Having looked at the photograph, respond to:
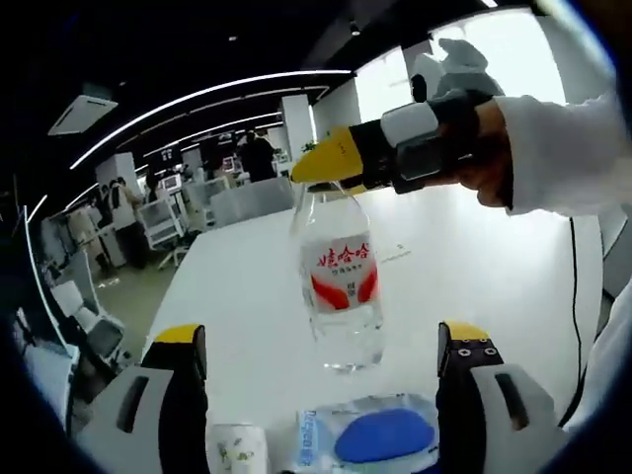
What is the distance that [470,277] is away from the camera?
0.38m

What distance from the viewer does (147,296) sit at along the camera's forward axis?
5.275ft

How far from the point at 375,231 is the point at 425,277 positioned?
271mm

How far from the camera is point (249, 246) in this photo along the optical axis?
2.298 ft

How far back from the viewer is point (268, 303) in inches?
16.71

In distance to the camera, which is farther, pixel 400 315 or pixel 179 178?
pixel 179 178

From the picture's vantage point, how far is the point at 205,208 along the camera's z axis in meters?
2.29

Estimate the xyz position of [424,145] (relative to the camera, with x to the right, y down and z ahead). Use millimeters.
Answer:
(56, -49, 97)

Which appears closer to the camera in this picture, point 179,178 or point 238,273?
point 238,273

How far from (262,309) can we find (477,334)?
408 mm

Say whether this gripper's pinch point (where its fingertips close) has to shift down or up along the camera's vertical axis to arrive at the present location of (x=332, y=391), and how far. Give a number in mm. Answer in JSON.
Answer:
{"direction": "down", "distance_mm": 169}

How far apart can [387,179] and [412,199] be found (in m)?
0.85

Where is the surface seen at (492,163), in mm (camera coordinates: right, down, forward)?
(116, -48, 100)

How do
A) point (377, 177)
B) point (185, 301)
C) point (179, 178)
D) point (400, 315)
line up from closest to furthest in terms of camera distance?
point (377, 177), point (400, 315), point (185, 301), point (179, 178)

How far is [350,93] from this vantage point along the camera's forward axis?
156.45 inches

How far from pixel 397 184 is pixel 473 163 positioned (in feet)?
0.20

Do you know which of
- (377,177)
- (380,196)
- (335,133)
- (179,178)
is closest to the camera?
(335,133)

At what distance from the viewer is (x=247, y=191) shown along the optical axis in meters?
1.03

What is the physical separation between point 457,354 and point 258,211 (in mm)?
1069

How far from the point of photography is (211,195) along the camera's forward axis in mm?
2171

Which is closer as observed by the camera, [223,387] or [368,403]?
[368,403]

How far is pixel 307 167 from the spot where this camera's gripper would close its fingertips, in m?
0.09

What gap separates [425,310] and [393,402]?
19.5 centimetres

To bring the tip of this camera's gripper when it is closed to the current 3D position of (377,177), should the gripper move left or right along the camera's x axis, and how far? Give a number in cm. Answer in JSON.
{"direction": "right", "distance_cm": 4.2}

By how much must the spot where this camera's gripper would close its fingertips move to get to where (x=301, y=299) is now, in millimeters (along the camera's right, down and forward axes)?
(-41, 88, 304)

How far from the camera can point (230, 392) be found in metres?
0.23

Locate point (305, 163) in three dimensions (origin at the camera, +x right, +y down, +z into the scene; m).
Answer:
(-0.010, -0.043, 0.122)
